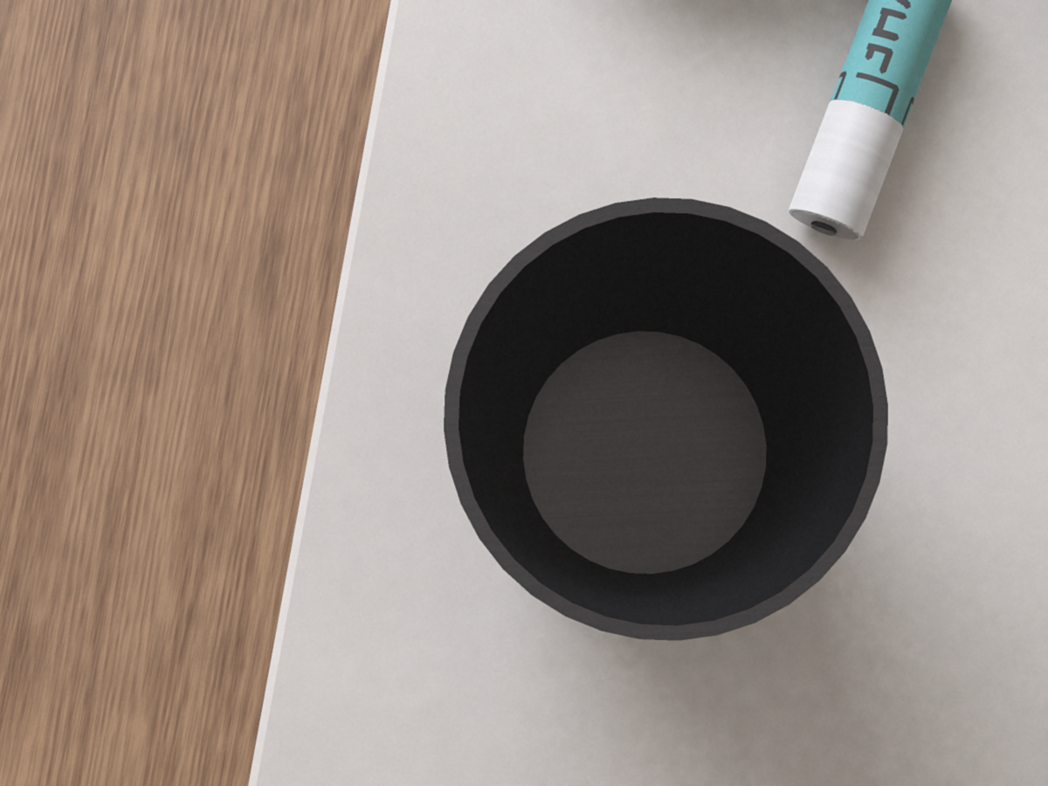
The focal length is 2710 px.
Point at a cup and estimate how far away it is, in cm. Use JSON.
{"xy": [665, 418], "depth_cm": 63.1}
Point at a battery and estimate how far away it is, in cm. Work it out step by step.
Position in the image: (867, 115)
Edge pixels: (832, 96), (905, 123)
Apparent size = sqrt((905 - 832)**2 + (123 - 96)**2) = 78 px
Real size ~ 1.8 cm
Depth = focal length * real size / apparent size = 2710 * 1.8 / 78 = 62.5 cm
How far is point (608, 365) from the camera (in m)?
0.632
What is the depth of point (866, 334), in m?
0.546
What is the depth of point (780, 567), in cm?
56.2
